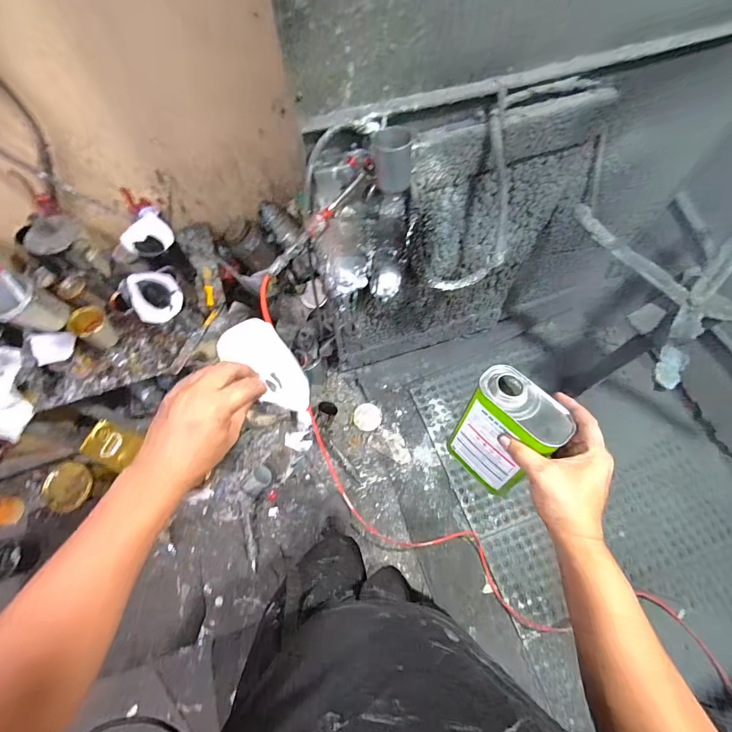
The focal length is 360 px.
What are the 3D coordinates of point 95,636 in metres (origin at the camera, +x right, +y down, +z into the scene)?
(-0.221, 0.221, 0.296)

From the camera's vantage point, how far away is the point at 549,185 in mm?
942

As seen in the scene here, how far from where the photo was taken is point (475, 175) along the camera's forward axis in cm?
82.6

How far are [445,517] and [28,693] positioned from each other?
124.2 centimetres

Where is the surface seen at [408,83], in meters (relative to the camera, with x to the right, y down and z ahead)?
(0.077, -0.508, 0.650)

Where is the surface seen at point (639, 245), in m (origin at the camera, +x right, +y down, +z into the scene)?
(1.034, -0.455, 1.368)

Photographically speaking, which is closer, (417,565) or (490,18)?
(490,18)

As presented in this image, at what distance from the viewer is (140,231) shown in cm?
98.5

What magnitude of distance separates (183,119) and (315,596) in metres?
1.20

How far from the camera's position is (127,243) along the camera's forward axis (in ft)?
3.23

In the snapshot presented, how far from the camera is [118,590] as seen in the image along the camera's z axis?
1.012 feet

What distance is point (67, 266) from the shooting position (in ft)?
3.37

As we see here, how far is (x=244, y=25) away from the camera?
882 millimetres

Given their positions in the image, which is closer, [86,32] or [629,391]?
[86,32]

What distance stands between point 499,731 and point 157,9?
133.2cm

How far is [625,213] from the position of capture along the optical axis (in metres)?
1.38

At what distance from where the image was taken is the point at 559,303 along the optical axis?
1557 millimetres

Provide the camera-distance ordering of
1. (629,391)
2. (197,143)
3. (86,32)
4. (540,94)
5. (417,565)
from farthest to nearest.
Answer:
(629,391) > (417,565) > (197,143) > (86,32) > (540,94)

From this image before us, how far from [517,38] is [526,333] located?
1125 mm

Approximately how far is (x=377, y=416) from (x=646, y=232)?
1223 mm

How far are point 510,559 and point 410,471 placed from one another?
450mm

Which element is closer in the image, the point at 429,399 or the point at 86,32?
the point at 86,32

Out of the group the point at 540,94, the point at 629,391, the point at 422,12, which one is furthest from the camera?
the point at 629,391
